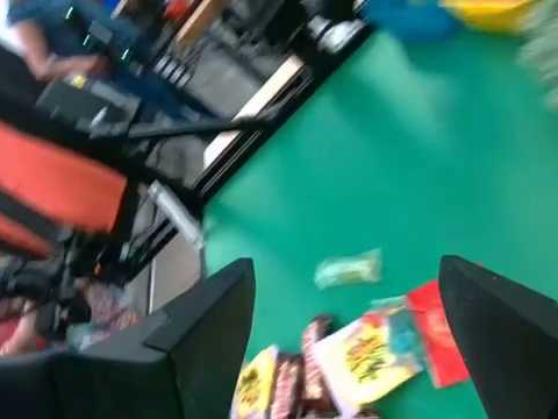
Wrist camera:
Camera distance of pixel column 420, row 234? 37.0 centimetres
Give me the depth of pixel column 312, row 267. 46.8 centimetres
From the camera, how far is pixel column 507, row 108? 35.5 centimetres
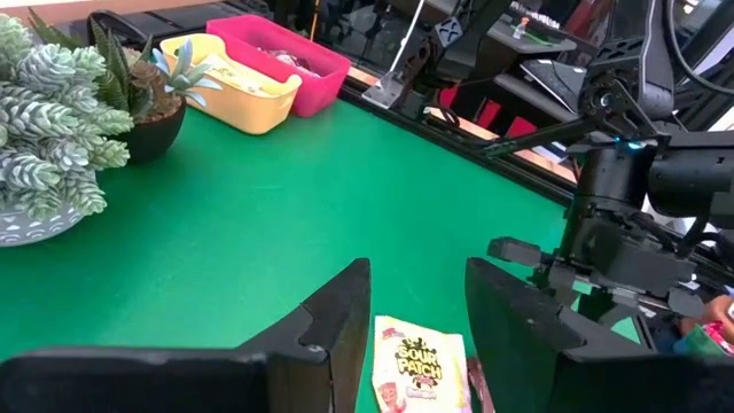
Camera distance of pixel column 529, row 343? 6.6 centimetres
Give me the depth of pixel column 276, row 209. 37.7 centimetres
From the camera, how far is pixel column 22, row 351? 21.6 centimetres
